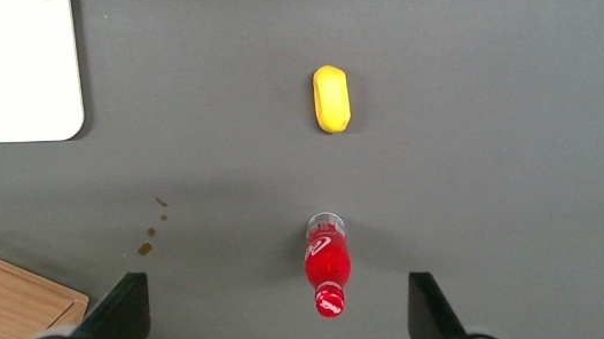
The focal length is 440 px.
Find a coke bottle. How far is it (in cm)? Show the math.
Location: (327, 267)
Endpoints: (304, 265), (351, 265)
Apparent span = 351 - 304 = 47 px
Physical span ≈ 5.2 cm
Depth = focal length × physical span / apparent span = 440 × 5.2 / 47 = 48.7 cm
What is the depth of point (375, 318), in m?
0.626
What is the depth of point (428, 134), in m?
0.582
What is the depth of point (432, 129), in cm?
58.1
